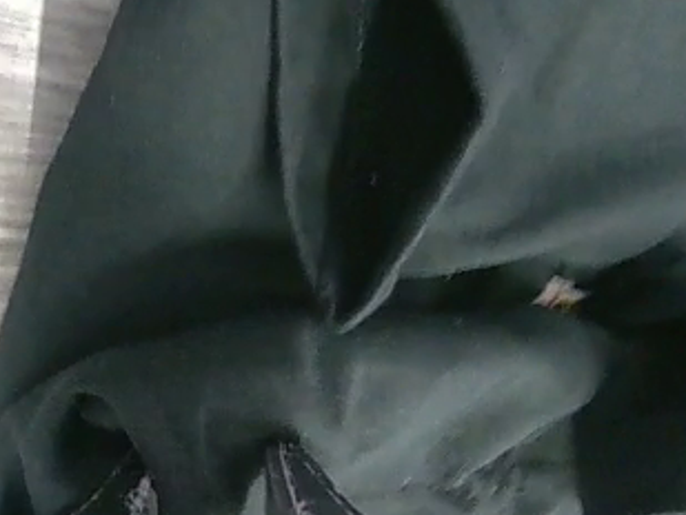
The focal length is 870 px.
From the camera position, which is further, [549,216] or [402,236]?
[549,216]

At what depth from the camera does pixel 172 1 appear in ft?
0.40

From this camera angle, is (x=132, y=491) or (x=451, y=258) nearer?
(x=132, y=491)

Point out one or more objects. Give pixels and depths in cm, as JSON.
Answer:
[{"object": "black cloth", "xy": [505, 69], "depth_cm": 16.4}]

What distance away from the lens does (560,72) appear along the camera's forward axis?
17.5 centimetres

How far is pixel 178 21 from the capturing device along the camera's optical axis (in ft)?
0.41

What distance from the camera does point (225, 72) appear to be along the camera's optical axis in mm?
132

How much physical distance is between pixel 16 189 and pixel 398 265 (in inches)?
2.69

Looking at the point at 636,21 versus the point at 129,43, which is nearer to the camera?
the point at 129,43

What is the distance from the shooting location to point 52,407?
0.14 meters

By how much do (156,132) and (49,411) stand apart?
50 mm

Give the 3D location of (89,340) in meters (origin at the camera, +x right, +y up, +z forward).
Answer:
(-0.044, -0.014, 0.148)

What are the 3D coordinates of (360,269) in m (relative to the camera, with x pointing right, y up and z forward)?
(0.003, -0.002, 0.164)

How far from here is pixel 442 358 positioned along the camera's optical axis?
0.613ft

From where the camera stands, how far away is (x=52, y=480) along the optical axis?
0.14 meters

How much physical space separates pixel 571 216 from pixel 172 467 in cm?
10.8

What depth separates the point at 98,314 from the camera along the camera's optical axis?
146 millimetres
